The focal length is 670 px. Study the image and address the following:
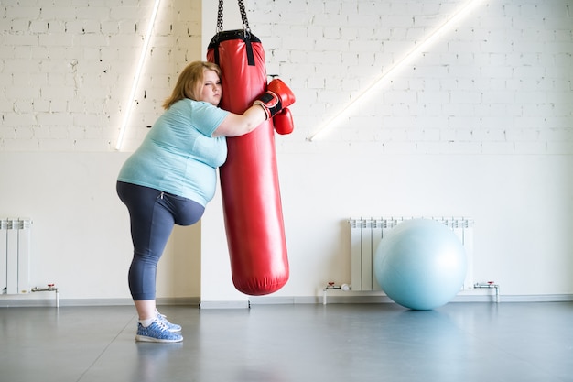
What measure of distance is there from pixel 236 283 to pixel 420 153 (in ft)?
9.31

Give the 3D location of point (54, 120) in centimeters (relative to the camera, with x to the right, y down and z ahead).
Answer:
(-187, -57, 538)

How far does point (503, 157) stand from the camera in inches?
221

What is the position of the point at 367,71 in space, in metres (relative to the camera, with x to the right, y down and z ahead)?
(0.68, -0.99, 5.56)

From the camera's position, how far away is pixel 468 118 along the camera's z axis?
5617 mm

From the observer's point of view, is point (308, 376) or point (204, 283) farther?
point (204, 283)

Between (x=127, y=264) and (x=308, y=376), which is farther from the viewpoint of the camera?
(x=127, y=264)

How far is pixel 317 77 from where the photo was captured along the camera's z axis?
18.1ft

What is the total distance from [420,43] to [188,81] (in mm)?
2872

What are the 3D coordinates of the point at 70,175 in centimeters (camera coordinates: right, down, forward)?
(-173, -12, 534)

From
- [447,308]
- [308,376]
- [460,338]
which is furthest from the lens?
[447,308]

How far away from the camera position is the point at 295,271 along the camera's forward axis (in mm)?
5410

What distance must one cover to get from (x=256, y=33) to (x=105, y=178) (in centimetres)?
170

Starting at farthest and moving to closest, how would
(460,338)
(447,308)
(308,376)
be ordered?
(447,308), (460,338), (308,376)

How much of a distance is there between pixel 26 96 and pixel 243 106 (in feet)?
9.39

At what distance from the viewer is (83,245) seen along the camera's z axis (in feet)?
17.4

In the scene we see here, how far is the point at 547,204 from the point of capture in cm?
562

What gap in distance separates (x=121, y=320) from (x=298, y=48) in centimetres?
258

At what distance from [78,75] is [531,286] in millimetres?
4116

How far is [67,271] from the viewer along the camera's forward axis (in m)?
5.28

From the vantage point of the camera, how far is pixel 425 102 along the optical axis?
18.4 feet

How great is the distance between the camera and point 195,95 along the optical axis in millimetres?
3299
